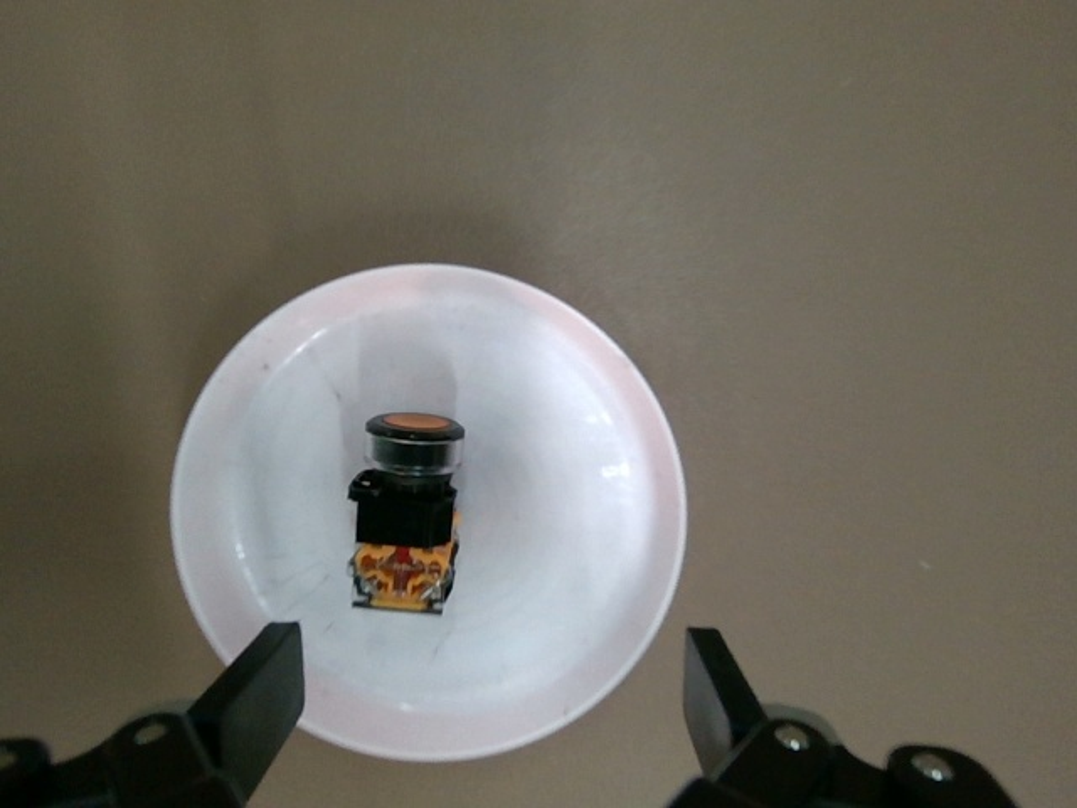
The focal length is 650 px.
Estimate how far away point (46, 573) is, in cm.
24.4
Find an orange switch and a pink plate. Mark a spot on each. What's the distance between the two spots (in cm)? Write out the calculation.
Orange switch: at (408, 507), depth ≈ 22.3 cm
Pink plate: at (564, 507), depth ≈ 24.8 cm
Gap in the image plane ≈ 5.4 cm
Depth gap = 24.8 - 22.3 = 2.5 cm
Total distance = sqrt(gap in the image plane^2 + depth gap^2) = sqrt(5.4^2 + 2.5^2) = 6.0 cm
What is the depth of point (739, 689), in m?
0.12
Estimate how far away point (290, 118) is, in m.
0.23
